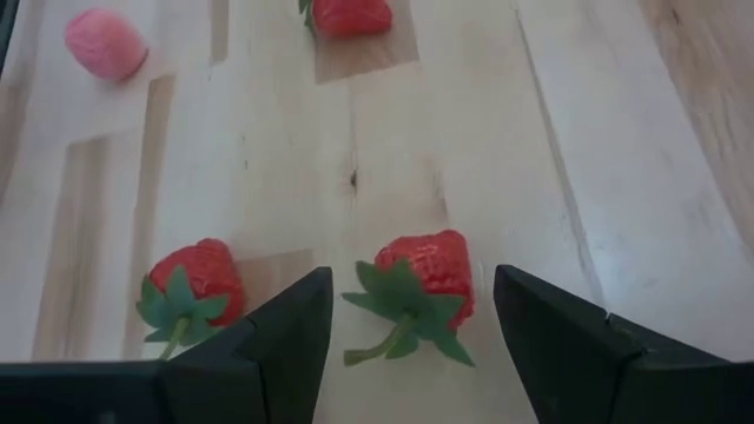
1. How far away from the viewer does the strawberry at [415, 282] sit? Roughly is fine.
Around 0.11 meters.
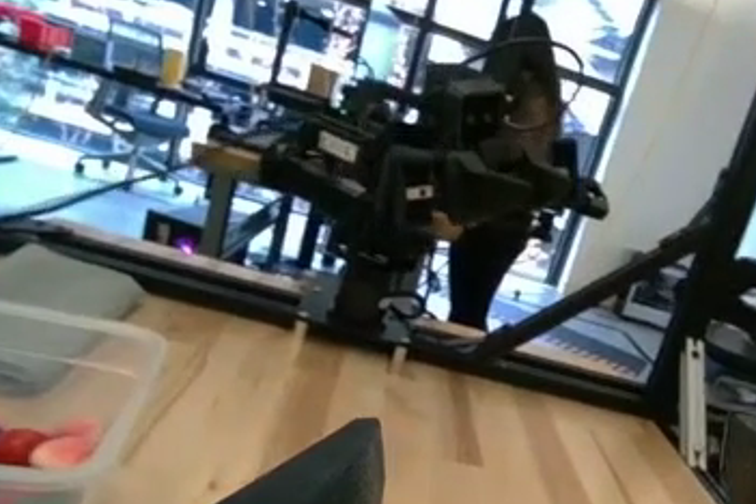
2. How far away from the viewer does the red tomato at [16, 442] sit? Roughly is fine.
Around 0.34 meters.
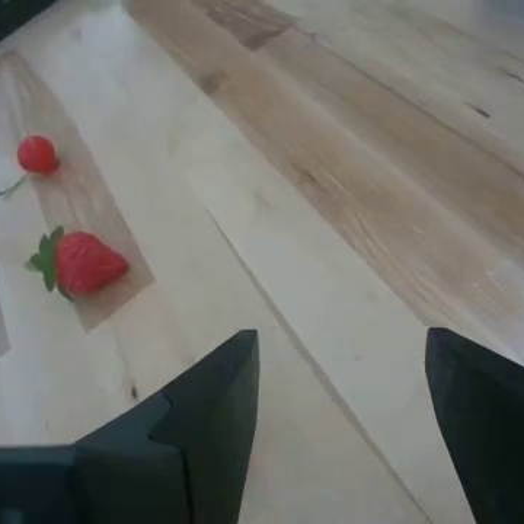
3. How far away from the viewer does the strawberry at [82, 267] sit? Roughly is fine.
Around 0.24 meters.
